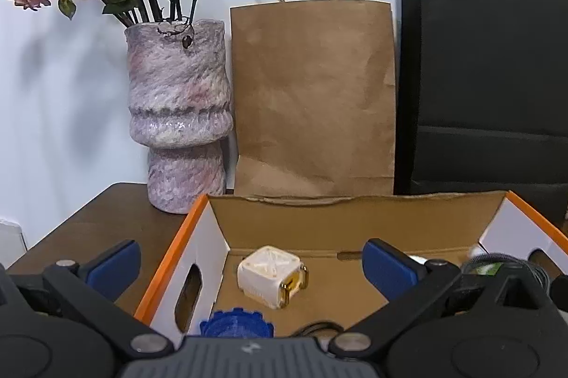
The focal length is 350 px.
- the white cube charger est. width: 2.0 inches
